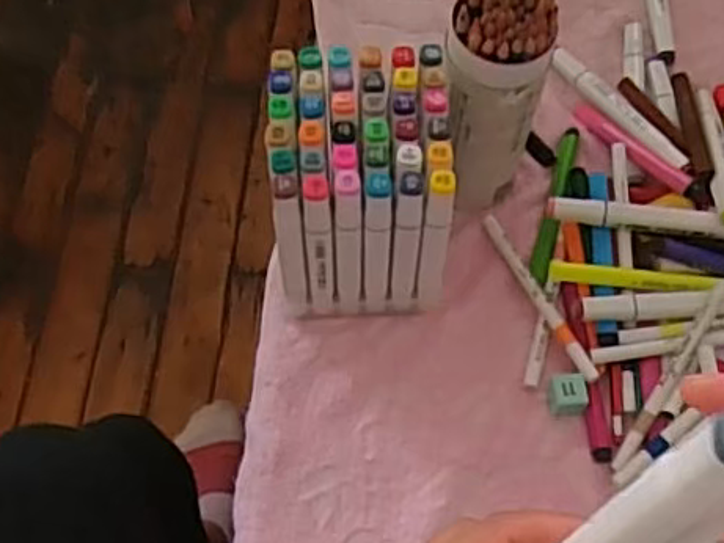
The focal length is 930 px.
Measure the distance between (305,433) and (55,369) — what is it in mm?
695

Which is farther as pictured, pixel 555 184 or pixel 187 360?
pixel 187 360

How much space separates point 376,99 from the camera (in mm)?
528

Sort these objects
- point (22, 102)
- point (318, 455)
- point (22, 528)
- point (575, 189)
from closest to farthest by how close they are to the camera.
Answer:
point (22, 528), point (318, 455), point (575, 189), point (22, 102)

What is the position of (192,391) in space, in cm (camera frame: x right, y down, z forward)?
(-21.5, 15.3, 119.2)

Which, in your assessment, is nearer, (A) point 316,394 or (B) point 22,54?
(A) point 316,394

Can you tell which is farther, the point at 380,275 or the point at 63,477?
the point at 380,275

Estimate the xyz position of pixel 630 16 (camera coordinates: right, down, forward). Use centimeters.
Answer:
(22.2, -21.1, 76.6)

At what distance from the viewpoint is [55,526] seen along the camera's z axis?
0.52m

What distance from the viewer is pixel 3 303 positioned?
1242 millimetres

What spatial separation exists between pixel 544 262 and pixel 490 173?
75 millimetres

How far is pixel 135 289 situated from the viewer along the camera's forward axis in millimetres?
1253

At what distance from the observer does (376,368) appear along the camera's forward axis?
0.62 meters

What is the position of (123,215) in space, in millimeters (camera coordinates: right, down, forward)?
(-330, -77, 1301)

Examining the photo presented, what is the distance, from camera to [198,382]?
119.8 cm

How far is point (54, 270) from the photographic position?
1.26 meters

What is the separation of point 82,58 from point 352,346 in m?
0.97

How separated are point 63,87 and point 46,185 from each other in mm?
172

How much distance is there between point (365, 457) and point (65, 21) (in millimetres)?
1102

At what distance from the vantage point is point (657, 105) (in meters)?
0.70

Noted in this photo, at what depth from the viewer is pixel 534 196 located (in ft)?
2.24

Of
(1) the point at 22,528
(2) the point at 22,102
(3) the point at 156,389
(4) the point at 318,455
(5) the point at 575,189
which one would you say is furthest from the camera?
(2) the point at 22,102

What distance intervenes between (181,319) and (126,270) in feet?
0.34
